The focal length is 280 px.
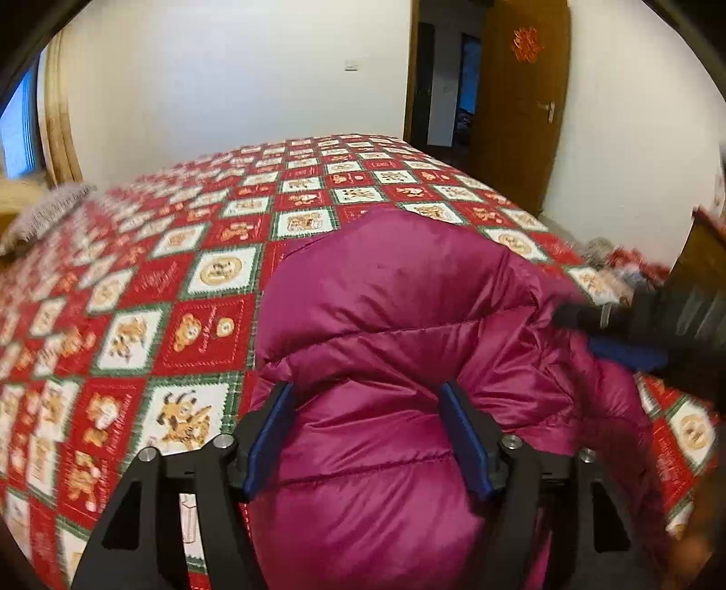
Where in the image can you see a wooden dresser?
(703,254)

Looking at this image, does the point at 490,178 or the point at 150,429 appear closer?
the point at 150,429

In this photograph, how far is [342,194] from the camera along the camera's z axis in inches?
17.33

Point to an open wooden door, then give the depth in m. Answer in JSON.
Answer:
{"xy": [517, 100], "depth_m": 1.430}

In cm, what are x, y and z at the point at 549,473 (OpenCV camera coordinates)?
(5.7, 5.0, 6.3)

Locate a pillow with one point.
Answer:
[46, 213]

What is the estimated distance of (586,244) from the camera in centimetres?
136.4

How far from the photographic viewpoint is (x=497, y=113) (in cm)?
168.7

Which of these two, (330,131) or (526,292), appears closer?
(526,292)

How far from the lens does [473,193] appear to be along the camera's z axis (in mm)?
487

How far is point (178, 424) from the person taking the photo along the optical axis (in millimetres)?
154

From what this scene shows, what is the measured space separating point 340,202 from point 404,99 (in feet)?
5.97

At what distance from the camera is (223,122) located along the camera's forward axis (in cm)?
131.4

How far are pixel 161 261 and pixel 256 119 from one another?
1662mm

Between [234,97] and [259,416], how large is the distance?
77.07 inches

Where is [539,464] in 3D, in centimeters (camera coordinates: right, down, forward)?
(5.1, 4.5, 6.2)

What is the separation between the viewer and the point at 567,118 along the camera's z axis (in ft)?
3.85

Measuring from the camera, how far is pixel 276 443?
89 millimetres

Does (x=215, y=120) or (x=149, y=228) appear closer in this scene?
(x=149, y=228)

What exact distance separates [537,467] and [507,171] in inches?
96.12
